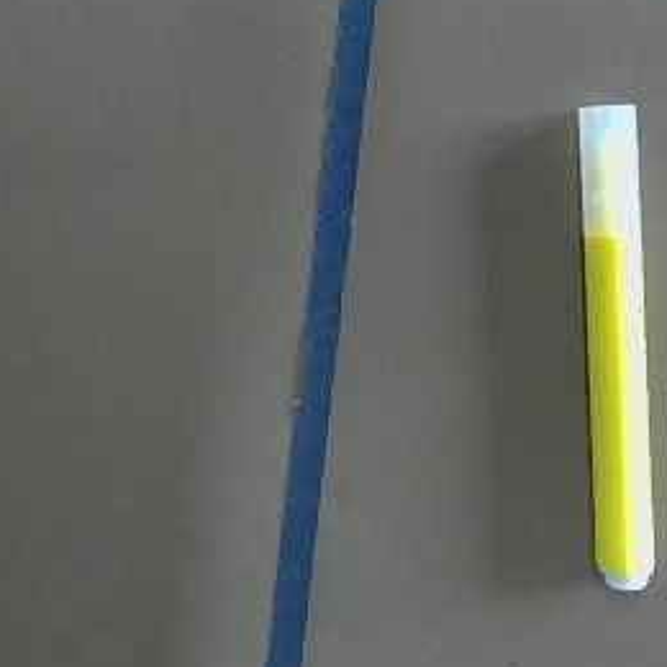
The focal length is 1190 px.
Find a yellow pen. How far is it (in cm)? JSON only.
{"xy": [614, 347], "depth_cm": 32.9}
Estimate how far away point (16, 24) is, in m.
0.337
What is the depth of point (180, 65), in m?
0.337
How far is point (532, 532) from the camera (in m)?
0.338
